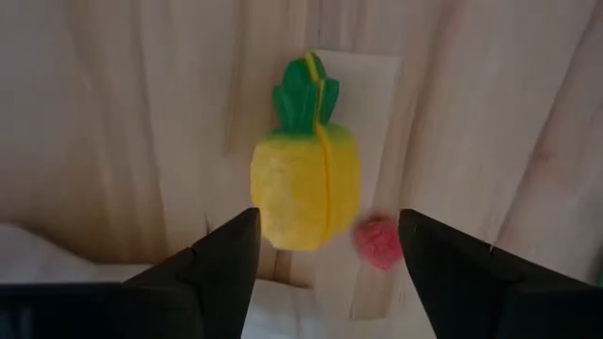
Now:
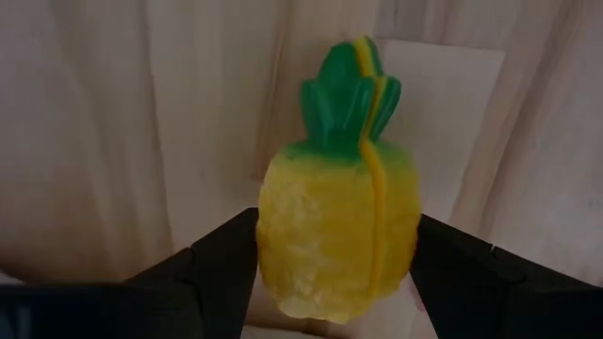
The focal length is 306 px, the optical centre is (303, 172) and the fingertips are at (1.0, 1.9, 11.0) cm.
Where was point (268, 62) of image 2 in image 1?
[230, 72]
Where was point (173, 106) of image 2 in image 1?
[162, 107]
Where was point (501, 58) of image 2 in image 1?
[399, 62]
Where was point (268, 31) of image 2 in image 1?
[228, 49]
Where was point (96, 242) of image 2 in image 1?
[103, 216]
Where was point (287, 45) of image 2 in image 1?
[243, 59]
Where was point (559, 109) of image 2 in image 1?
[445, 99]
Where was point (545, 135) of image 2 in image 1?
[437, 118]
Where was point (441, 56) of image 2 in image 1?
[355, 60]
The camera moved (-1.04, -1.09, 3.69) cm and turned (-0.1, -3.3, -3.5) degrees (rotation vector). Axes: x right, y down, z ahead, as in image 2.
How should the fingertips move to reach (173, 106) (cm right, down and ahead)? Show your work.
Same point in image 1: (162, 107)
Lens distortion: small, but the parallax is too slight for a reliable depth
Depth by eye ≈ 9.8 cm
Right of the camera = (x - centre x) * depth / focal length = (173 - 303) * 9.8 / 306 = -4.2 cm
Down from the camera = (y - centre y) * depth / focal length = (106 - 172) * 9.8 / 306 = -2.1 cm
Offset = (right, down, depth) - fingertips = (-4.2, -2.1, 9.8) - (1.0, 1.9, 11.0) = (-5.2, -4.0, -1.2) cm
Is that point where the fingertips would close? no
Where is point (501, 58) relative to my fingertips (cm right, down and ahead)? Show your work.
Same point in image 1: (399, 62)
Lens distortion: small
With the camera's turn undone = (399, 62) rotated by (0.1, 3.3, 3.5) degrees = (426, 66)
Parallax in x = 426 - 501 = -75 px
Pixels from centre = 426 - 303 = 123 px
Depth = (focal length * move right - pixels from centre * move ahead) / parallax = (306 * (-1.04) - 123 * 3.69) / (-75) = (-318.24 - 453.87) / (-75) = -772.11 / (-75) = 10.3 cm
Right of the camera = (x - centre x) * depth / focal length = (501 - 303) * 10.3 / 306 = 6.7 cm
Down from the camera = (y - centre y) * depth / focal length = (58 - 172) * 10.3 / 306 = -3.8 cm
Offset = (right, down, depth) - fingertips = (6.7, -3.8, 10.3) - (1.0, 1.9, 11.0) = (5.7, -5.7, -0.7) cm
Is that point where the fingertips would close? no
